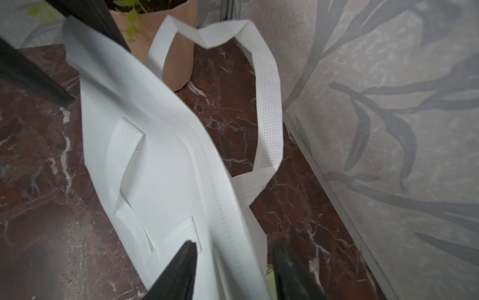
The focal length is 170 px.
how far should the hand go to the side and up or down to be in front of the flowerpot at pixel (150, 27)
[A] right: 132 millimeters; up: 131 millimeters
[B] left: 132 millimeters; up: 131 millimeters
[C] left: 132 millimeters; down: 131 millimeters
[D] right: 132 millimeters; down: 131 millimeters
[B] left: 132 millimeters; up: 131 millimeters
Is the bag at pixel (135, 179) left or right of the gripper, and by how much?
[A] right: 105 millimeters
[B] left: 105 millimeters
[B] left: 105 millimeters
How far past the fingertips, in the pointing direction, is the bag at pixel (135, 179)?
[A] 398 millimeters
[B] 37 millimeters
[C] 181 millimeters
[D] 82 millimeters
[D] 82 millimeters
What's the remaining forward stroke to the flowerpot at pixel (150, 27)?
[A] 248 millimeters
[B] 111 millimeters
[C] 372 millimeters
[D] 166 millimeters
[A] 248 millimeters
